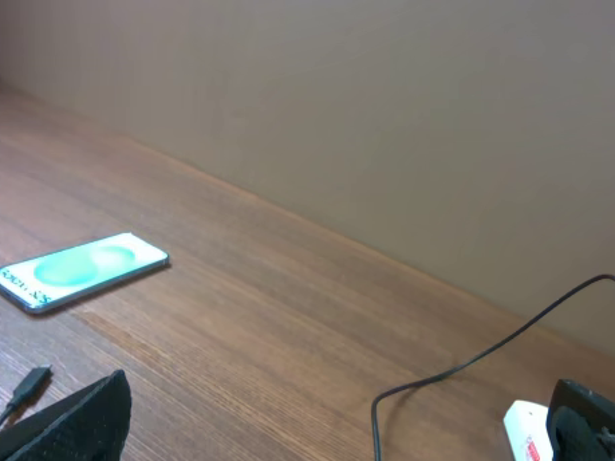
How much reach is still needed along the approach axis to get level with the phone at [47, 280]? Reply in plain English.
=> Close to 251 mm.
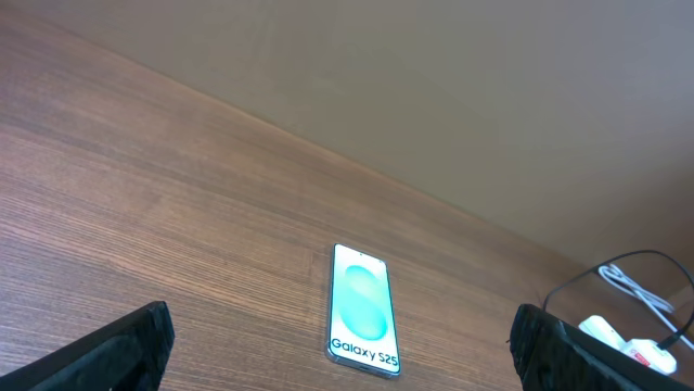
How much reach is still needed along the approach axis to get level with the phone at [362, 335]? Reply in plain English.
=> Close to 156 mm.
